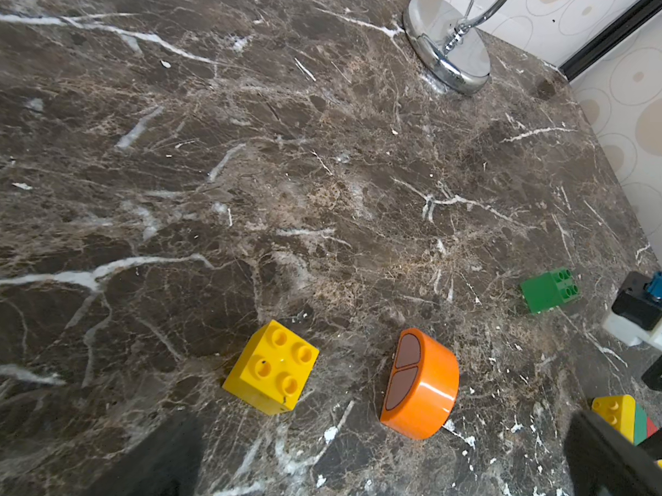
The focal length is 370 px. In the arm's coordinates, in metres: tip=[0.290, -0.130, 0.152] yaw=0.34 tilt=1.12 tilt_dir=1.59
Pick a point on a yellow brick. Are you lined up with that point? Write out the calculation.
Yellow brick: pixel (266, 380)
Going straight down, the gripper lands at: (236, 451)
Offset right in the picture: about -0.001 m
Offset up in the picture: about 0.027 m
Picture right, in the arm's axes = (cos(yaw), sin(yaw)) = (cos(0.34), sin(0.34)) = (0.943, 0.333)
Picture up, in the arm's axes = (-sin(yaw), cos(yaw)) = (-0.333, 0.943)
Move = offset right * picture right + offset up * picture up = -0.001 * (0.943, 0.333) + 0.027 * (-0.333, 0.943) = (-0.010, 0.025) m
Goal = tip + move = (0.290, -0.130) + (-0.010, 0.025) = (0.280, -0.105) m
Length of the move = sqrt((-0.010)^2 + 0.025^2) = 0.027 m
Lined up (within 0.02 m)? 0.027 >= 0.02, so no
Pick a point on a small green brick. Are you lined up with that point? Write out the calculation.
Small green brick: pixel (548, 290)
Going straight down, the gripper lands at: (236, 451)
Offset right in the picture: about 0.272 m
Offset up in the picture: about 0.133 m
Picture right, in the arm's axes = (cos(yaw), sin(yaw)) = (cos(0.34), sin(0.34)) = (0.943, 0.333)
Picture up, in the arm's axes = (-sin(yaw), cos(yaw)) = (-0.333, 0.943)
Move = offset right * picture right + offset up * picture up = 0.272 * (0.943, 0.333) + 0.133 * (-0.333, 0.943) = (0.212, 0.216) m
Goal = tip + move = (0.290, -0.130) + (0.212, 0.216) = (0.502, 0.086) m
Length of the move = sqrt(0.212^2 + 0.216^2) = 0.303 m
Lined up (within 0.02 m)? 0.303 >= 0.02, so no
